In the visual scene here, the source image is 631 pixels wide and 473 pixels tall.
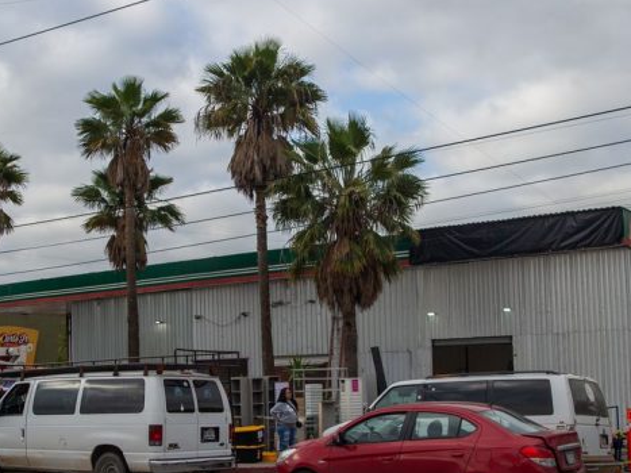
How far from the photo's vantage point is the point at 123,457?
1420 centimetres

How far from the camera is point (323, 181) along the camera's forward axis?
2474cm

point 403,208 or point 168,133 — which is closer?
point 403,208

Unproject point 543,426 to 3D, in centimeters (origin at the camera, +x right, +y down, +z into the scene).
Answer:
(311, 260, 1233)

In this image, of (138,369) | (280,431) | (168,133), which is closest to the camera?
(138,369)

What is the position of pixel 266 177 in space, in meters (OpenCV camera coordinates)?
(-1.42, -1.66, 26.28)

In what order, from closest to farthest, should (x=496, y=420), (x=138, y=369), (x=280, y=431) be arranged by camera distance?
(x=496, y=420) < (x=138, y=369) < (x=280, y=431)

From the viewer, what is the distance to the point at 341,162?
24742mm

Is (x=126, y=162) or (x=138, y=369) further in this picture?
(x=126, y=162)

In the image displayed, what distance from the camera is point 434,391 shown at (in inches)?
573

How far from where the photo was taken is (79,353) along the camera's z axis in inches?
1358

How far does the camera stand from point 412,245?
2647 centimetres

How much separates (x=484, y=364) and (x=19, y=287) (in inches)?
725

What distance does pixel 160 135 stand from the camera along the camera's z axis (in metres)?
29.0

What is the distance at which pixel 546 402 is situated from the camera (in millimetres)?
13764

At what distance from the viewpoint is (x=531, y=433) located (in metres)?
11.0

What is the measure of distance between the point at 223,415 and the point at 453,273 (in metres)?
12.2

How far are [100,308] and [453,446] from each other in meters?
24.9

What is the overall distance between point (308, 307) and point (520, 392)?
15.2 metres

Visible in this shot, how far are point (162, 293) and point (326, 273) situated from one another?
948 centimetres

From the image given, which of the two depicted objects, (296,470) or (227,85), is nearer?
(296,470)

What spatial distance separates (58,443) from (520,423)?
7968mm

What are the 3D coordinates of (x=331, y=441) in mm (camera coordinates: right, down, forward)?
(219, 2788, 12150)
